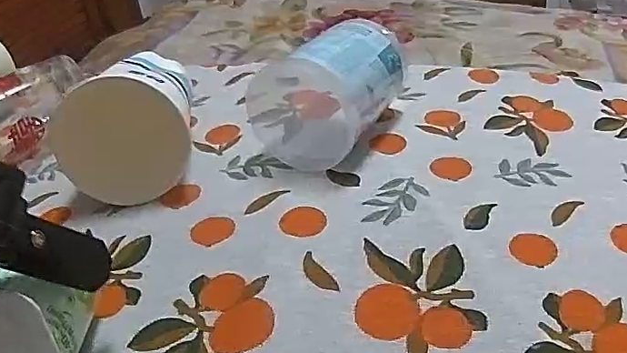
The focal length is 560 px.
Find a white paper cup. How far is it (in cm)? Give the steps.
Pixel: (119, 134)
Endpoints: (98, 75), (162, 193)
Size in the image = √((162 − 98)² + (193 − 75)²) = 134 px
Real size ≈ 6.7 cm
Distance = focal length × real size ÷ size in the image = 560 × 6.7 ÷ 134 = 28.0 cm
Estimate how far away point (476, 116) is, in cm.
29.4
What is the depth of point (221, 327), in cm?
21.0
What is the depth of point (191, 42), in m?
1.211
